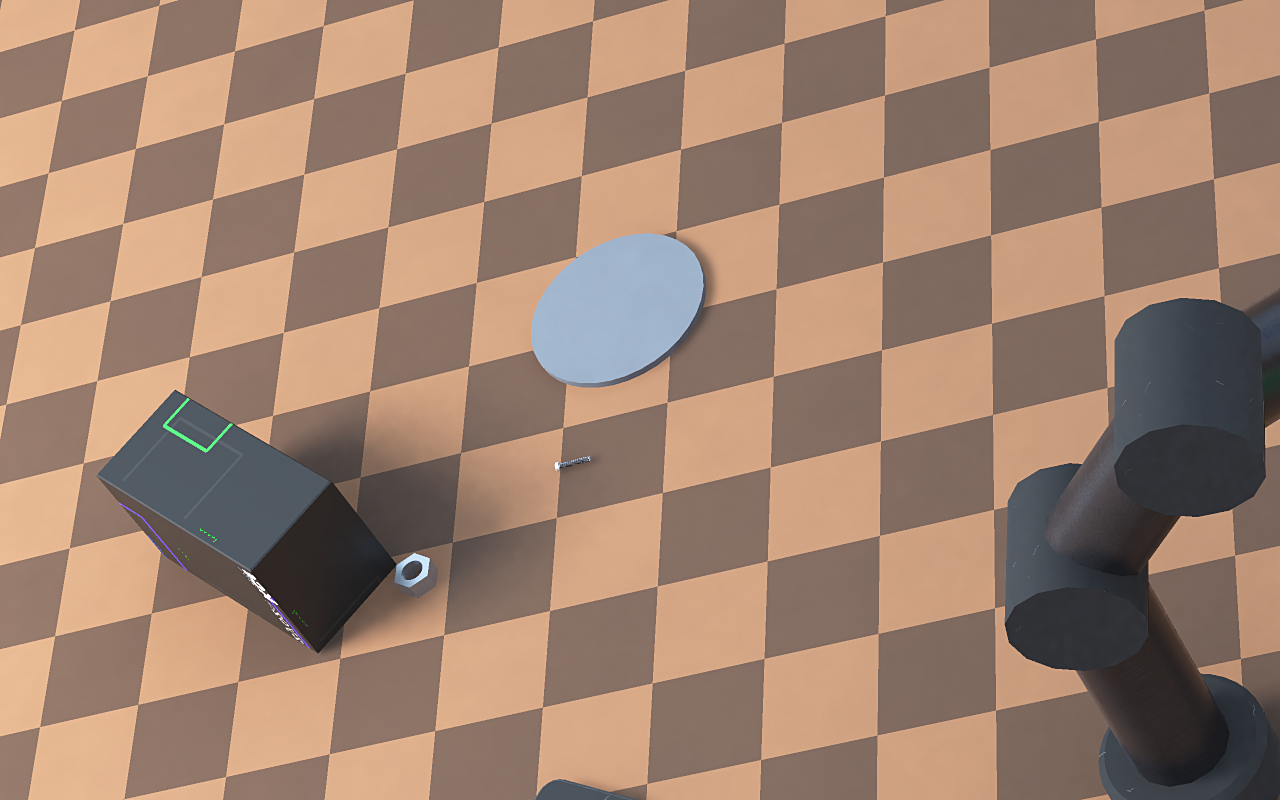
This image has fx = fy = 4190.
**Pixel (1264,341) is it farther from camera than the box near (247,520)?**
no

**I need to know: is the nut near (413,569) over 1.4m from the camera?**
yes

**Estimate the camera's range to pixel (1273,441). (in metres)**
roughly 2.00m

